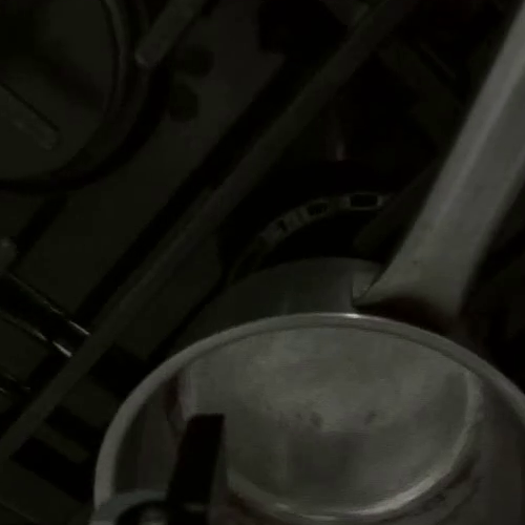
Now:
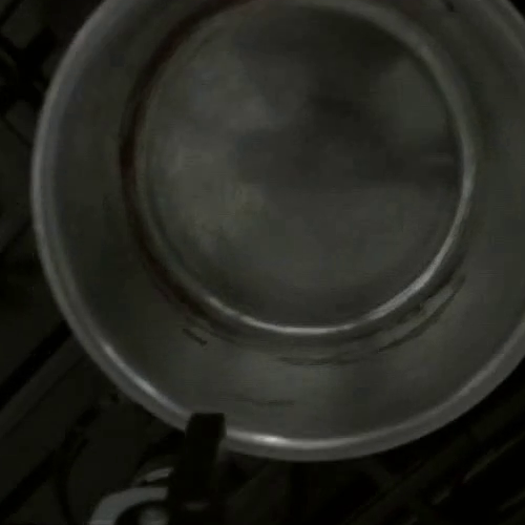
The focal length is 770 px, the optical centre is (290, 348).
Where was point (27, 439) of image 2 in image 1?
[203, 268]
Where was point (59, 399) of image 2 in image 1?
[241, 218]
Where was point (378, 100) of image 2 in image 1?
out of view
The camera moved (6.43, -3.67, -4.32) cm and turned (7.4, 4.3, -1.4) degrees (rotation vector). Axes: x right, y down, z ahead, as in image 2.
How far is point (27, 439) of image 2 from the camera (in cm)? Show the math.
Match in image 1: (203, 268)
Lens distortion: small
With the camera's turn undone = (203, 268) rotated by (-7.4, -4.3, 1.4) degrees = (145, 365)
Disparity in x = 145 - 27 = 118 px
Pixels from centre = 145 - 290 = -145 px
Depth = (focal length * move right - pixels from centre * move ahead) / disparity = (770 * 6.43 - (-145) * (-4.32)) / 118 = (4951.1 - 626.4) / 118 = 4324.7 / 118 = 36.6 cm
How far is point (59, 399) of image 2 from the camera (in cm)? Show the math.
Match in image 1: (241, 218)
Lens distortion: small
With the camera's turn undone = (241, 218) rotated by (-7.4, -4.3, 1.4) degrees = (186, 316)
Disparity in x = 186 - 59 = 127 px
Pixels from centre = 186 - 290 = -104 px
Depth = (focal length * move right - pixels from centre * move ahead) / disparity = (770 * 6.43 - (-104) * (-4.32)) / 127 = (4951.1 - 449.28) / 127 = 4501.82 / 127 = 35.4 cm
